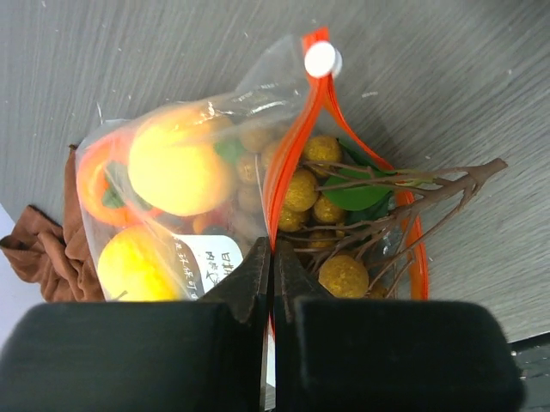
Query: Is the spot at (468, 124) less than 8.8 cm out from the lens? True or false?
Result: False.
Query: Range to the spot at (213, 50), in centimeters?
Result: Around 25.5 cm.
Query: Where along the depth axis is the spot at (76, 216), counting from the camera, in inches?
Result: Around 18.2 in.
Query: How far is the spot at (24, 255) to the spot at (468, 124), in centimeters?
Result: Around 65.6 cm.
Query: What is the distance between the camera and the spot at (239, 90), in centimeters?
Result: Around 25.0 cm.
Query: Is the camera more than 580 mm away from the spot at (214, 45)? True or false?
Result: False.
